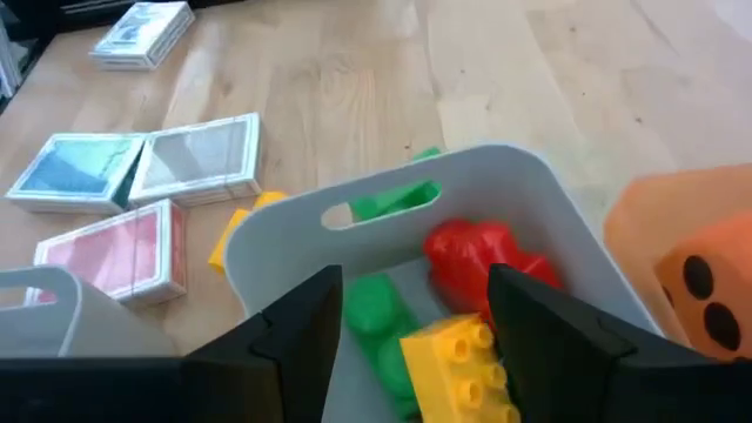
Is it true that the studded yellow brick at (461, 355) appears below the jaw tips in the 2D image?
yes

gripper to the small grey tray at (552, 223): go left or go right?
right

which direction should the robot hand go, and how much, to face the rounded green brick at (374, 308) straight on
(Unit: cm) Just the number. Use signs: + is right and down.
-1.2, +4.7

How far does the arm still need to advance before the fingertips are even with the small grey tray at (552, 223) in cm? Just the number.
4.8

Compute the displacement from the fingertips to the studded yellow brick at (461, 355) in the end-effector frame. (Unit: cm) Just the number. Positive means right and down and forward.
+2.0, +4.2, +1.7

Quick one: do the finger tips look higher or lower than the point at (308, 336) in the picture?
higher

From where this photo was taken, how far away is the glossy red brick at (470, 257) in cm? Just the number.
15.3

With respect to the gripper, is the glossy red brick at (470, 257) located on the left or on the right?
right

